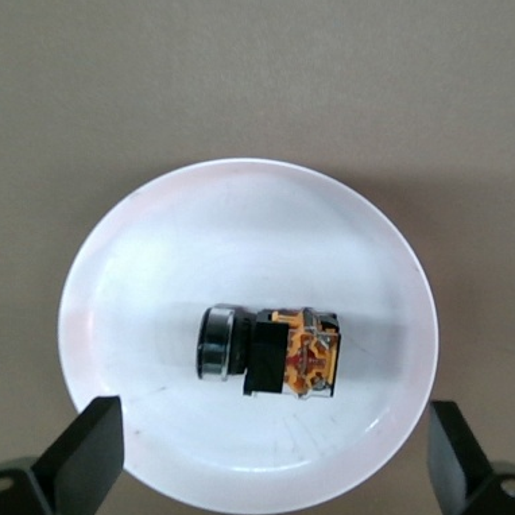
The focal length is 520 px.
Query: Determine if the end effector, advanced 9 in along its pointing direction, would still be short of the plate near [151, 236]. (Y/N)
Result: N
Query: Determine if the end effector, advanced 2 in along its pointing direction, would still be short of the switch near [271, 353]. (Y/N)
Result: Y
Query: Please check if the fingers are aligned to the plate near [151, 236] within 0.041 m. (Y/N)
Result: N
